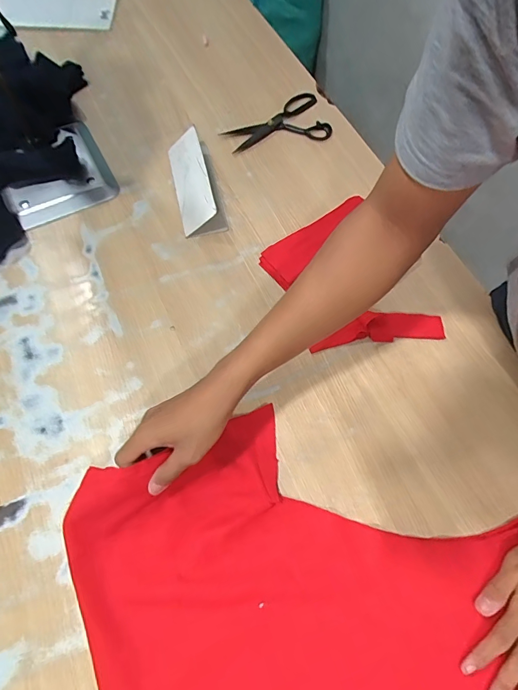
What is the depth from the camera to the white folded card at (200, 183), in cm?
66.0
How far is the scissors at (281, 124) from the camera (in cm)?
73.5
